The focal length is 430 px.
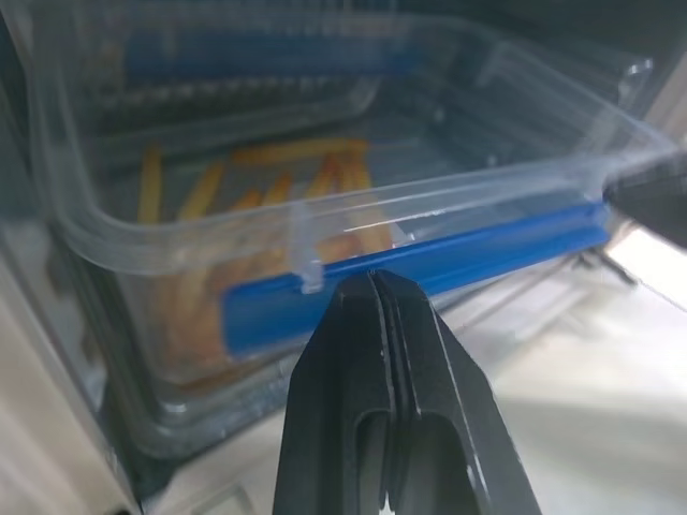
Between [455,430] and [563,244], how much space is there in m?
0.112

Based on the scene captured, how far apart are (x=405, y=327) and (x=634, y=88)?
0.202 m

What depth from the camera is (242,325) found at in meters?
0.100

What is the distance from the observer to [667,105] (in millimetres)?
193

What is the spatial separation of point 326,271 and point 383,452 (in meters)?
0.049

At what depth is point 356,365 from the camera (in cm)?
6.4

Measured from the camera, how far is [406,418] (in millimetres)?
60

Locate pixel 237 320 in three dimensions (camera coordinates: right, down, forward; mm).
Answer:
(-25, 14, 99)

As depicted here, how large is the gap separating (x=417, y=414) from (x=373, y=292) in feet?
0.087

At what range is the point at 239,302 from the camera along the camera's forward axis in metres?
0.098

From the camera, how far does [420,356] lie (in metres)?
0.066

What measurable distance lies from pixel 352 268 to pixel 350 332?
36mm

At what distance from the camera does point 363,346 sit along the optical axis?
67 mm

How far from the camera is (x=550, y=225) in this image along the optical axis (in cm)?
14.1

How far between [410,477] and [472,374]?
1.8 centimetres

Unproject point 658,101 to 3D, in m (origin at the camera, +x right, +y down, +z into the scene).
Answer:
(0.145, -0.073, 0.192)

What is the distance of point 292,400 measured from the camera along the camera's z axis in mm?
64

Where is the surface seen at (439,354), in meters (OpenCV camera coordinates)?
(0.015, 0.015, 0.067)
